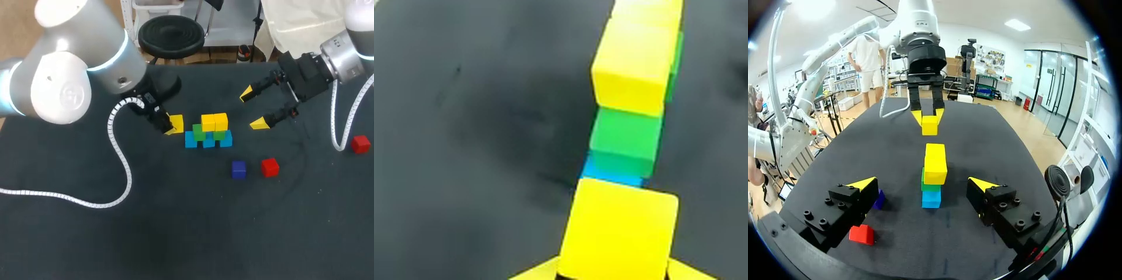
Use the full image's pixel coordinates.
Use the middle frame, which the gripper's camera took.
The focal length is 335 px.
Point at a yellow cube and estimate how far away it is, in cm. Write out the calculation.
Location: (620, 234)
Opposite edges: (568, 226), (670, 247)
Size in pixels = sqrt((670 - 568)^2 + (247 - 226)^2) = 104 px
Actual size ≈ 3.1 cm
Depth = focal length * actual size / size in pixels = 335 * 3.1 / 104 = 10.0 cm
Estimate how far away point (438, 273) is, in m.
0.19
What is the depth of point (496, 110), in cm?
23.5
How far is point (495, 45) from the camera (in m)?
0.26
